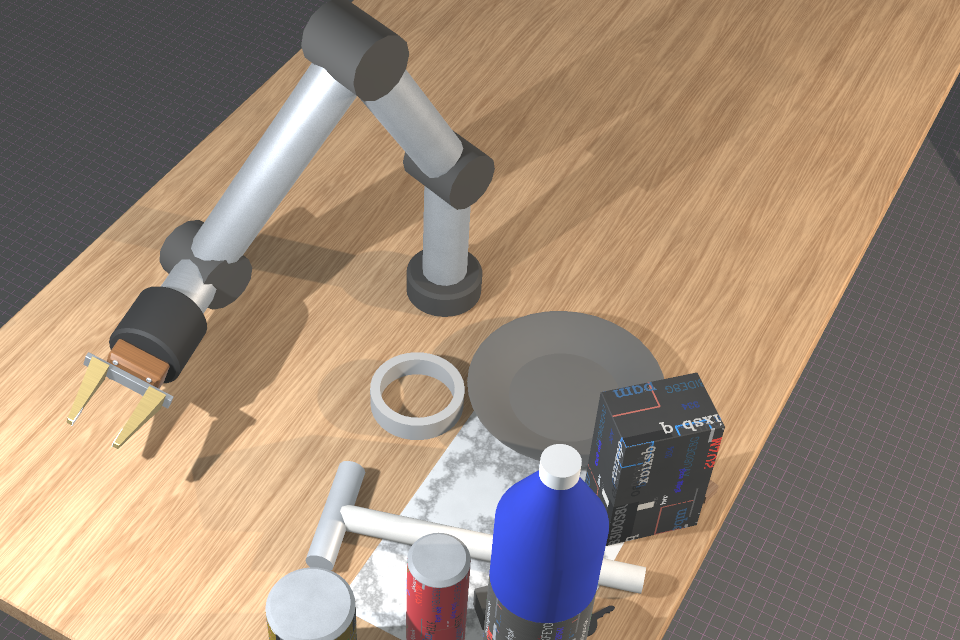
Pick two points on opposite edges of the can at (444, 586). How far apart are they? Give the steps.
True span ≈ 5.1 cm
Edge pixels: (407, 586), (468, 587)
Apparent span = √((468 − 407)² + (587 − 586)²) = 61 px
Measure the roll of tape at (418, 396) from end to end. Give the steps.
True span ≈ 9.4 cm
Edge pixels: (370, 396), (463, 396)
Apparent span = 463 − 370 = 93 px
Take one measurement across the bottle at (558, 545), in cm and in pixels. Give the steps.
True span ≈ 8.4 cm
Edge pixels: (493, 538), (604, 550)
Apparent span = √((604 − 493)² + (550 − 538)²) = 112 px
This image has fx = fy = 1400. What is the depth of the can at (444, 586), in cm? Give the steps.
Distance from the camera = focal length × true span ÷ apparent span = 1400 × 5.1 ÷ 61 = 117.0 cm
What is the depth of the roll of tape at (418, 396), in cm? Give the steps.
Distance from the camera = focal length × true span ÷ apparent span = 1400 × 9.4 ÷ 93 = 141.5 cm
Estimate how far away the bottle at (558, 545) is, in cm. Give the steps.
Distance from the camera = focal length × true span ÷ apparent span = 1400 × 8.4 ÷ 112 = 105.0 cm
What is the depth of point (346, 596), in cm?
116.3
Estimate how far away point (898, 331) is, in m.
2.632
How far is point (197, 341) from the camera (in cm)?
133.1
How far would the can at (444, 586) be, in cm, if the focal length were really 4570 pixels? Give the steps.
Distance from the camera = focal length × true span ÷ apparent span = 4570 × 5.1 ÷ 61 = 382.1 cm
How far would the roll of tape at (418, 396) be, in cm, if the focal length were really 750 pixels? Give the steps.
Distance from the camera = focal length × true span ÷ apparent span = 750 × 9.4 ÷ 93 = 75.8 cm
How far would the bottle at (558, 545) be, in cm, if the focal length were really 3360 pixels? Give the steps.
Distance from the camera = focal length × true span ÷ apparent span = 3360 × 8.4 ÷ 112 = 252.0 cm
